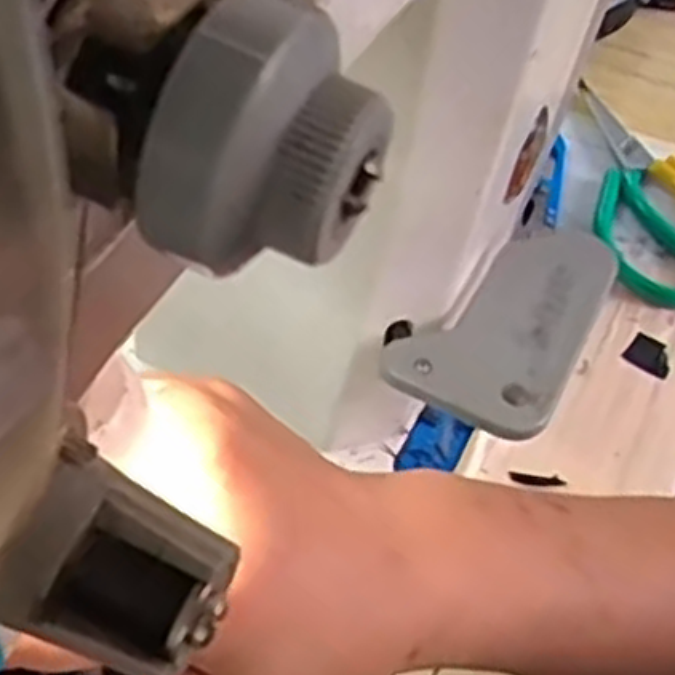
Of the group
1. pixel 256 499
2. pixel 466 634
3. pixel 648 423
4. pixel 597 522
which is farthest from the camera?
pixel 648 423

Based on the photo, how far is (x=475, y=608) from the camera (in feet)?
0.882

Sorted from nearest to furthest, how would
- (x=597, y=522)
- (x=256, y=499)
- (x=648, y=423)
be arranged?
1. (x=256, y=499)
2. (x=597, y=522)
3. (x=648, y=423)

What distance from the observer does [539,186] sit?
615 millimetres

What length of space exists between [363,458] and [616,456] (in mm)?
122

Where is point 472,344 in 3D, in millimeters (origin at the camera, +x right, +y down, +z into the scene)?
(54, 3, 419)

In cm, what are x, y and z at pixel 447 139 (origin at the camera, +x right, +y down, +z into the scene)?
(3.7, -6.6, 35.5)

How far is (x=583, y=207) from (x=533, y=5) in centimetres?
33.7

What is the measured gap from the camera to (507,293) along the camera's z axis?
1.441 feet

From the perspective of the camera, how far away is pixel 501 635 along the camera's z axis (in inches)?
10.89

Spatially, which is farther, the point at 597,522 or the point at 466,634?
the point at 597,522

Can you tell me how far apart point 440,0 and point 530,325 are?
0.168m

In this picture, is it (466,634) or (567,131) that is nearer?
(466,634)

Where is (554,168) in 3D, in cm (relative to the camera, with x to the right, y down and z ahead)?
(13.0, -10.1, 63.0)

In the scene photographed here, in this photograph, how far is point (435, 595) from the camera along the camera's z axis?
26.0 centimetres

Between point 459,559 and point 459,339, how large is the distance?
0.530 feet

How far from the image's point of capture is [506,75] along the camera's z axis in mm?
332

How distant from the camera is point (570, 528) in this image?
299 millimetres

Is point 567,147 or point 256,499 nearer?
point 256,499

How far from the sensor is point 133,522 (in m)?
0.118

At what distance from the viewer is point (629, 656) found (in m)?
0.301

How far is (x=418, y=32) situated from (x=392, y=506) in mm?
136

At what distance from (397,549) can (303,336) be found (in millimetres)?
185
